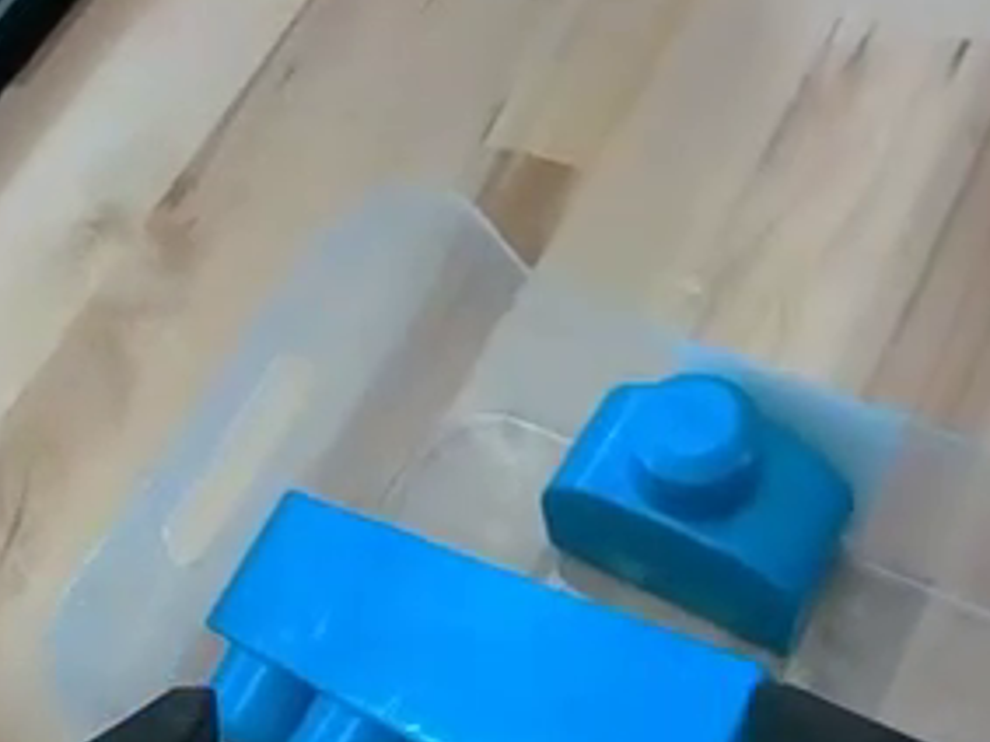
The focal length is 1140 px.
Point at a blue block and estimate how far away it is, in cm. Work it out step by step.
Location: (694, 502)
Edges: (582, 433), (835, 560)
Size in pixels = √((835 - 582)² + (560 - 433)²) = 283 px
Actual size ≈ 6.1 cm
Depth = focal length × actual size / size in pixels = 1140 × 6.1 / 283 = 24.6 cm
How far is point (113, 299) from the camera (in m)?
0.365
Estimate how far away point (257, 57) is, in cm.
39.6
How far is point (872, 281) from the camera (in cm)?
30.0
